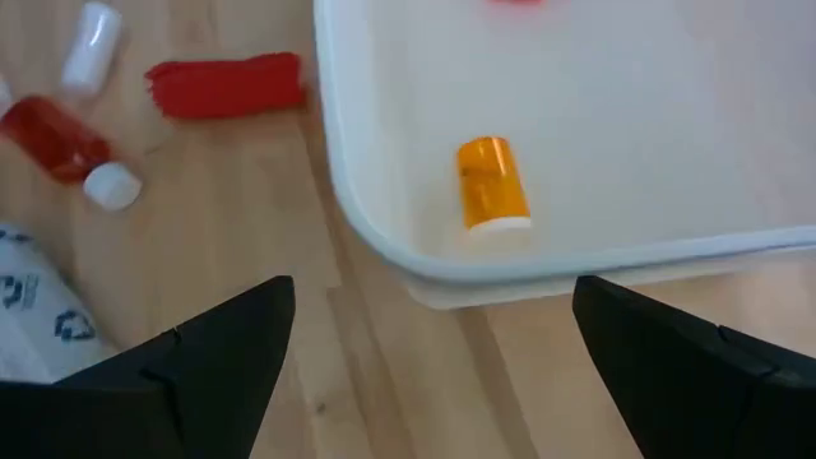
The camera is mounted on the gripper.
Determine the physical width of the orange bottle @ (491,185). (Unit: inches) 1.6 in
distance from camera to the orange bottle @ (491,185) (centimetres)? 27.8 cm
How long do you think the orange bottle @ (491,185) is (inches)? 2.5 in
